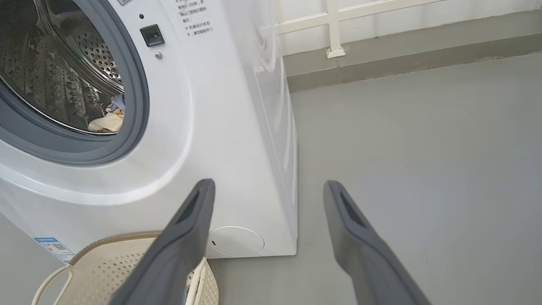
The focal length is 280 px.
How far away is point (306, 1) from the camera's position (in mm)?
945

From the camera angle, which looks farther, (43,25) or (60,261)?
(60,261)

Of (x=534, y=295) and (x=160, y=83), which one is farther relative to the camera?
(x=534, y=295)

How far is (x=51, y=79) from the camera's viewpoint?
21.18 inches

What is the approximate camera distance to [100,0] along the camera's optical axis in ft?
0.913

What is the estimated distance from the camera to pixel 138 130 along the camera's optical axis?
386 millimetres

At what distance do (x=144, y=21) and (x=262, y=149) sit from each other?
0.677ft

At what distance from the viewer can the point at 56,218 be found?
0.513 m

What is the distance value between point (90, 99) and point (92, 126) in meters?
0.099

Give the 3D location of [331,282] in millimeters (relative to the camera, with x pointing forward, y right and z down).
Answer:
(490, 106, 229)

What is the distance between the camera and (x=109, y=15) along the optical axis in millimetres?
286

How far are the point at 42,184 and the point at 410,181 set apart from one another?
0.739 meters

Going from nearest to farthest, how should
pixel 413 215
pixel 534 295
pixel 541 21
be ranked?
pixel 534 295, pixel 413 215, pixel 541 21

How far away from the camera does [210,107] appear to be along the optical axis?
332 millimetres

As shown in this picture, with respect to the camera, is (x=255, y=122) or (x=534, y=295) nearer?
(x=255, y=122)

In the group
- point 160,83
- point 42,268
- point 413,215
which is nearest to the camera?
point 160,83

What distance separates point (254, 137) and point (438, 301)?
38.1 cm

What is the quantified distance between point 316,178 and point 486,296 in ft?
1.234

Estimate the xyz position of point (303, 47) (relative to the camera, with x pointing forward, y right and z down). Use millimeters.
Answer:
(1088, 132, -424)

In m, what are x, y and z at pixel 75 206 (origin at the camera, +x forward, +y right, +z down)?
(0.482, -0.356, 0.100)

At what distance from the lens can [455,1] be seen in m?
0.987

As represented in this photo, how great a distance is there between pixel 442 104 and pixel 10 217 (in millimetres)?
1094

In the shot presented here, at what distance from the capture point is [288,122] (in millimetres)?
615
